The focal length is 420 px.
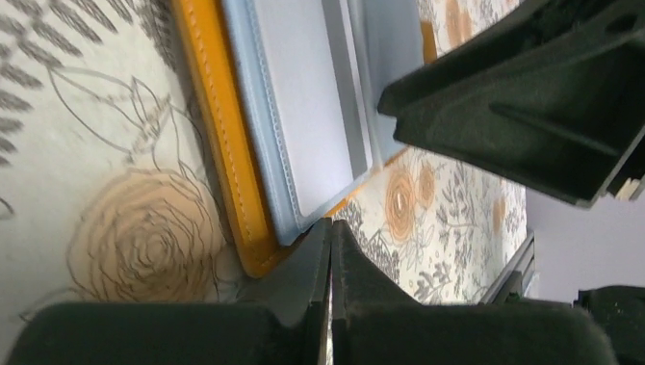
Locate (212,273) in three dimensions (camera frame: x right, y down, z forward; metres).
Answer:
(-0.030, 0.025, 0.114)

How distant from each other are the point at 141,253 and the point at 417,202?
0.175m

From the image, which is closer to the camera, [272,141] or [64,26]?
[64,26]

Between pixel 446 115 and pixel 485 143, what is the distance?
2.1 centimetres

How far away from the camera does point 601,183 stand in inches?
5.81

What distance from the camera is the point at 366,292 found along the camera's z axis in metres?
0.083

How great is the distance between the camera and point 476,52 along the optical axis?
16.9 centimetres

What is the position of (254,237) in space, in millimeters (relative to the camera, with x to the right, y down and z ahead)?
(-19, 15, 119)

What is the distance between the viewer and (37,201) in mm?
79

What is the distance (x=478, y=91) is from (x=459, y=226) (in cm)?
19.4

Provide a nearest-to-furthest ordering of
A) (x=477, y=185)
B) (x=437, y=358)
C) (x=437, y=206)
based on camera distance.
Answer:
1. (x=437, y=358)
2. (x=437, y=206)
3. (x=477, y=185)

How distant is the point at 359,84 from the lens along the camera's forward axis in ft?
0.563

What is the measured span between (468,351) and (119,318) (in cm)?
2.7

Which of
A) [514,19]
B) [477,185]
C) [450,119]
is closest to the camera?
[450,119]

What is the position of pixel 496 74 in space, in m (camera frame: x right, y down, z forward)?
(0.061, -0.038, 0.142)

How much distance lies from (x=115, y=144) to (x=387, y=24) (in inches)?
5.80

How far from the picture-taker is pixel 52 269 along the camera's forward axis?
0.081 metres

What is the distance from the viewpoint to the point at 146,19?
9.8 centimetres

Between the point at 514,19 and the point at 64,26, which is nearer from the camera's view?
the point at 64,26

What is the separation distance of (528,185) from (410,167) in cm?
8.5

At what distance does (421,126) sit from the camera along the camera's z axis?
149mm

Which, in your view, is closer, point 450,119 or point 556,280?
point 450,119

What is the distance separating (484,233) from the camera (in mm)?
388
